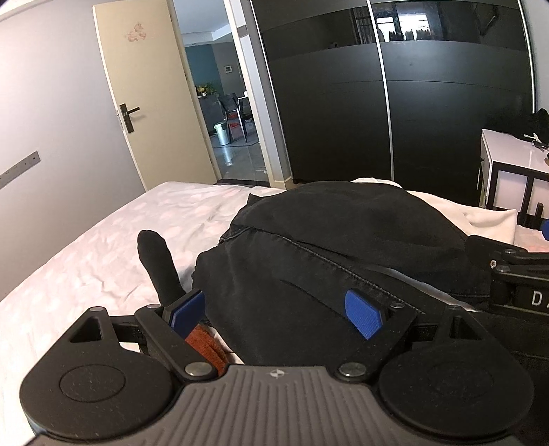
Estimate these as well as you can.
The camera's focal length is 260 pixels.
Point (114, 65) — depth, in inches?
54.2 in
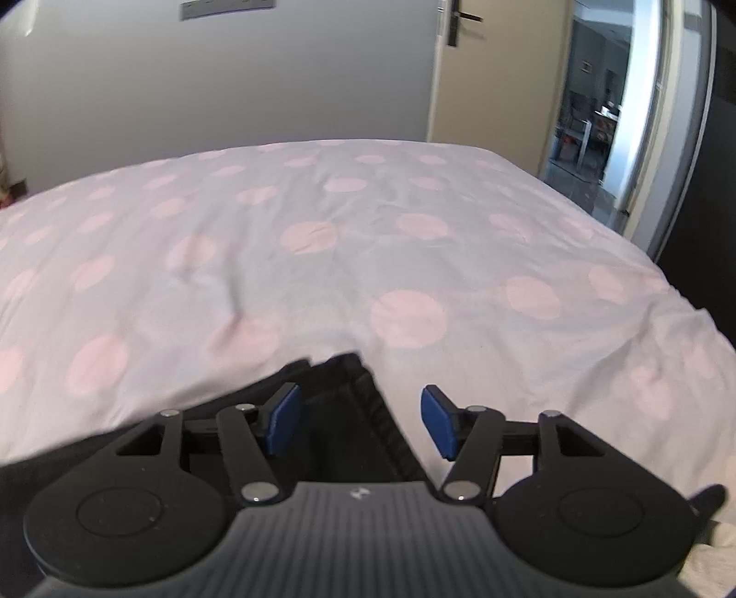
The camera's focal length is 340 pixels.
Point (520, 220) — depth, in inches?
19.2 in
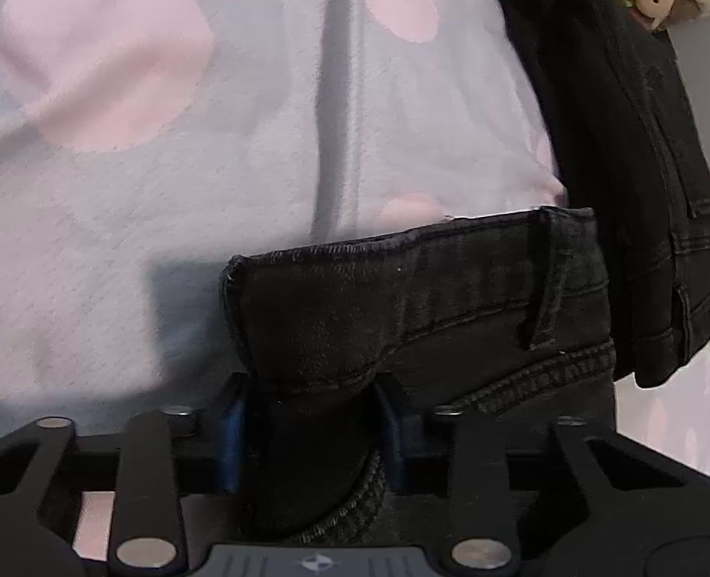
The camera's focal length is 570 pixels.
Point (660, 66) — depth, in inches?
15.3 in
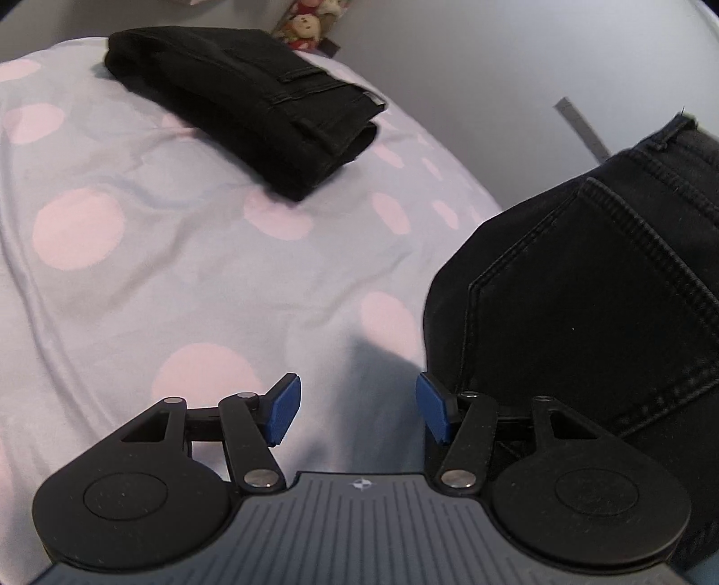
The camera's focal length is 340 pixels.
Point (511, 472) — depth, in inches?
2.3 in
